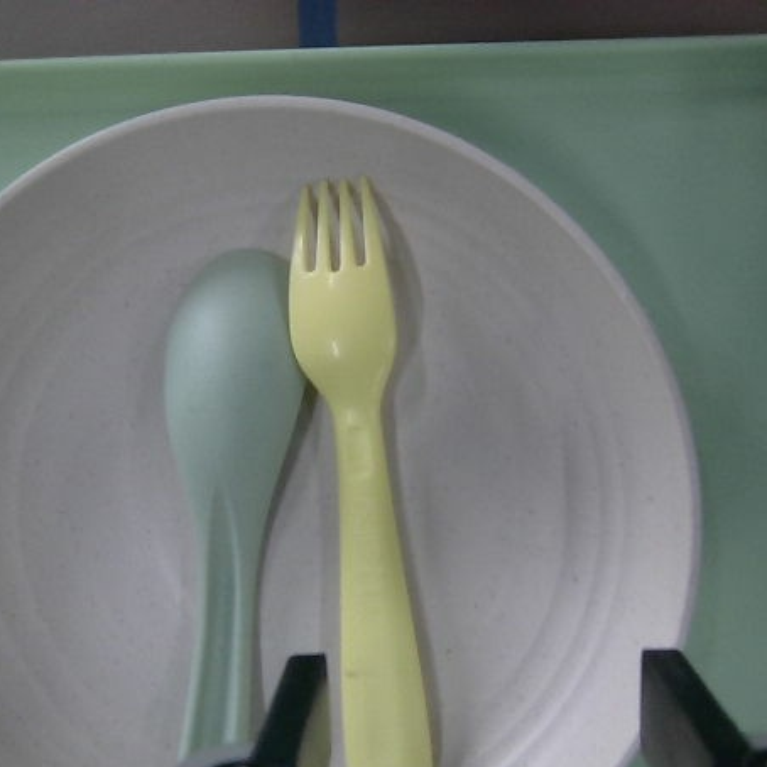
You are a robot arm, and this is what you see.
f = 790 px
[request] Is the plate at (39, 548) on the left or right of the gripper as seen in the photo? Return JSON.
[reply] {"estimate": "left"}
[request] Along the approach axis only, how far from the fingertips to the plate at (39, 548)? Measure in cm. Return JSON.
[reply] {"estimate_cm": 4.6}
